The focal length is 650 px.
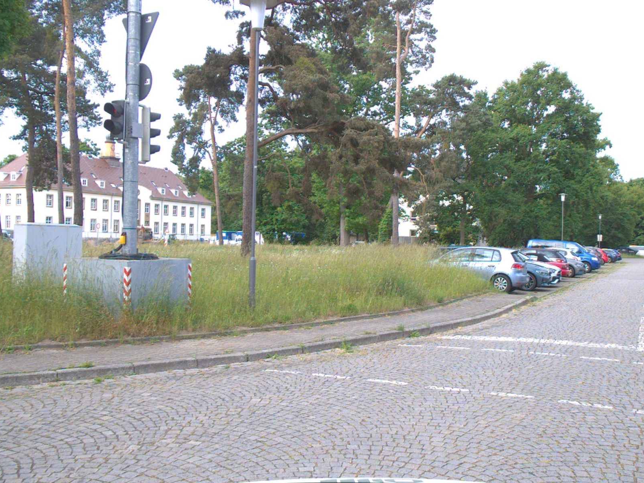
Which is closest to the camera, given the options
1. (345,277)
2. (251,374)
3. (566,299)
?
(251,374)

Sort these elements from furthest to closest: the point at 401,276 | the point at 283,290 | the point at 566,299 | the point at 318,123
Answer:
the point at 318,123, the point at 566,299, the point at 401,276, the point at 283,290

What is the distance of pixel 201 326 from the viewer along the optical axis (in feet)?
33.4

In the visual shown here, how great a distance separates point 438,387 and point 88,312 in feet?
16.9

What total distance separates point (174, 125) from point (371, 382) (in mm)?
69267

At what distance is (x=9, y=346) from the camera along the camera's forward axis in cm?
857

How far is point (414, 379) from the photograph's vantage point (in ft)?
24.7

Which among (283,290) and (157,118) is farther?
(283,290)

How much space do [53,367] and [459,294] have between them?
11612mm

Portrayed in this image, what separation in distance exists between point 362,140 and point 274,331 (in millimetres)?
12604

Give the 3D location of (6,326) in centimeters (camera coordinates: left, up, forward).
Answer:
(425, -109, 887)

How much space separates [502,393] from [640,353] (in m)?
3.92

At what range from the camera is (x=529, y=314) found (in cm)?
1521

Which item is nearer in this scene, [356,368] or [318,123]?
[356,368]

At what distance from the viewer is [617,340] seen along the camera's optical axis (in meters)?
10.7

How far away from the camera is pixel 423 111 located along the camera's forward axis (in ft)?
228

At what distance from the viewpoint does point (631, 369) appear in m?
8.16

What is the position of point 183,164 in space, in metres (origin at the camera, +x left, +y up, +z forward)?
(15.67, 8.31, 73.94)

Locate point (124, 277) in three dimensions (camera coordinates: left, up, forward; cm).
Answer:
(290, -50, 961)

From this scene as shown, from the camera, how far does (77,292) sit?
9394mm

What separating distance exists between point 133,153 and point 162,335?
2.87 m

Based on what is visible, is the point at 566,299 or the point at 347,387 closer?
the point at 347,387

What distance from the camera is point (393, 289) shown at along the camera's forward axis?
14521 millimetres
